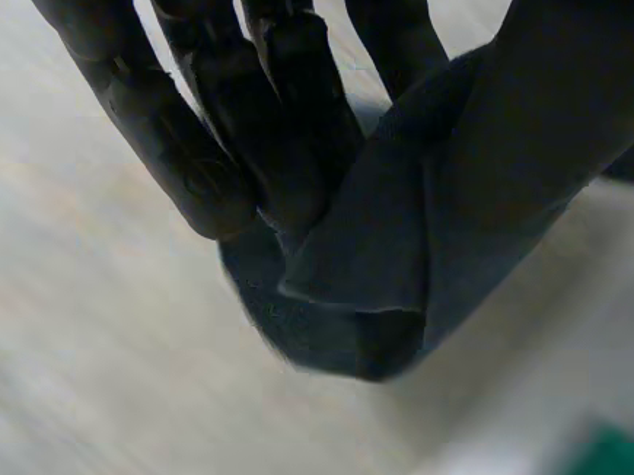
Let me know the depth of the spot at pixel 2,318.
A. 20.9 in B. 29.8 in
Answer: A. 20.9 in
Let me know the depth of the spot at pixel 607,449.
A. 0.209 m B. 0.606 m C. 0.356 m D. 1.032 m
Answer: C. 0.356 m
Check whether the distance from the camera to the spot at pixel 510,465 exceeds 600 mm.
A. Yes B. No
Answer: B. No
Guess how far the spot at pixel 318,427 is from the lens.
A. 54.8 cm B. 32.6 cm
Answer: A. 54.8 cm
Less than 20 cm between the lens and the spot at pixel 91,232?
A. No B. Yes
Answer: A. No
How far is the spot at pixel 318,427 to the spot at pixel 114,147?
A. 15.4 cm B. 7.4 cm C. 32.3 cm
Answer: C. 32.3 cm
